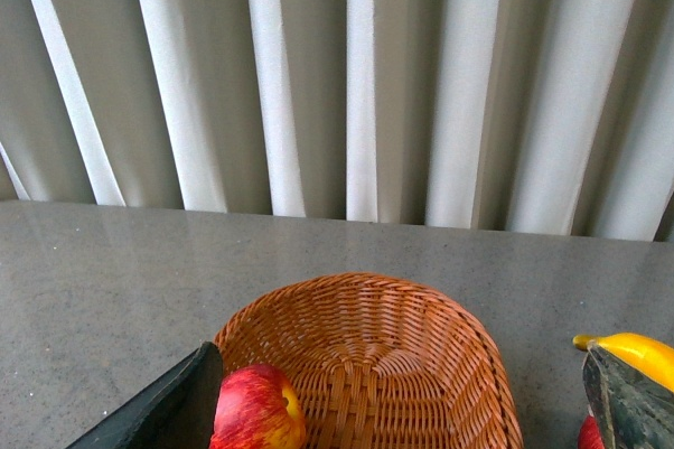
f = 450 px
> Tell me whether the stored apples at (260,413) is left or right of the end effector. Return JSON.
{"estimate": "left"}
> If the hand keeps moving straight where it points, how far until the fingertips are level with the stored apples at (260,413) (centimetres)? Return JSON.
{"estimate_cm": 11.9}
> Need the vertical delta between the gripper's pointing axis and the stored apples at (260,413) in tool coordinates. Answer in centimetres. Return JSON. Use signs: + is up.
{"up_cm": -15.1}
